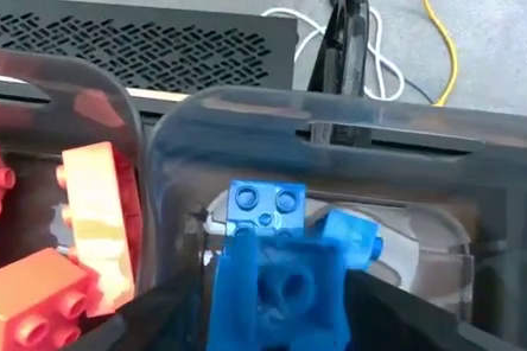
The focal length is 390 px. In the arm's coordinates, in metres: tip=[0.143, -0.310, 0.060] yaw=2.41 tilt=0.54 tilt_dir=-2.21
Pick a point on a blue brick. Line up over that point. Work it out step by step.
Blue brick: pixel (273, 291)
Spot straight below the gripper: (276, 280)
Gap right in the picture ≈ -0.001 m
Gap up in the picture ≈ -0.003 m
Picture right, in the arm's axes = (cos(yaw), sin(yaw)) = (cos(2.41), sin(2.41)) = (-0.744, 0.668)
Picture up, in the arm's axes = (-sin(yaw), cos(yaw)) = (-0.668, -0.744)
Move = gap right × picture right + gap up × picture up = -0.001 × (-0.744, 0.668) + (-0.003) × (-0.668, -0.744) = (0.003, 0.002) m
Target = tip + move = (0.143, -0.310) + (0.003, 0.002) = (0.146, -0.308) m
Length of the move = √(0.003² + 0.002²) = 0.004 m
Lined up to begin with (within 0.02 m)? 0.004 < 0.02, so yes
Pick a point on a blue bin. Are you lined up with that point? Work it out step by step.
Blue bin: pixel (501, 214)
Spot straight below the gripper: (276, 280)
Gap right in the picture ≈ 0.094 m
Gap up in the picture ≈ 0.028 m
Picture right, in the arm's axes = (cos(yaw), sin(yaw)) = (cos(2.41), sin(2.41)) = (-0.744, 0.668)
Picture up, in the arm's axes = (-sin(yaw), cos(yaw)) = (-0.668, -0.744)
Move = gap right × picture right + gap up × picture up = 0.094 × (-0.744, 0.668) + 0.028 × (-0.668, -0.744) = (-0.089, 0.042) m
Target = tip + move = (0.143, -0.310) + (-0.089, 0.042) = (0.054, -0.268) m
Length of the move = √((-0.089)² + 0.042²) = 0.098 m
Lined up (within 0.02 m)? 0.098 ≥ 0.02, so no
